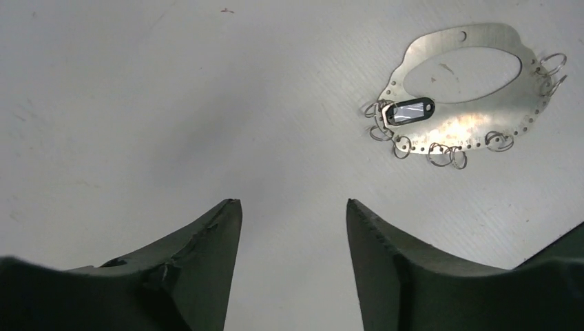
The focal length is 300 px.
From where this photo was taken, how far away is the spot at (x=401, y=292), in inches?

2.8 in

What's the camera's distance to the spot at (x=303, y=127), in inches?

12.0 in

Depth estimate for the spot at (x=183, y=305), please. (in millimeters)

75 mm

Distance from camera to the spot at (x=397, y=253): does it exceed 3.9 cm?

yes

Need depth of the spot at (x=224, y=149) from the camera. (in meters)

0.312 m

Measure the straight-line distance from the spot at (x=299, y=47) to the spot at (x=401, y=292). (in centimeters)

26.1 cm

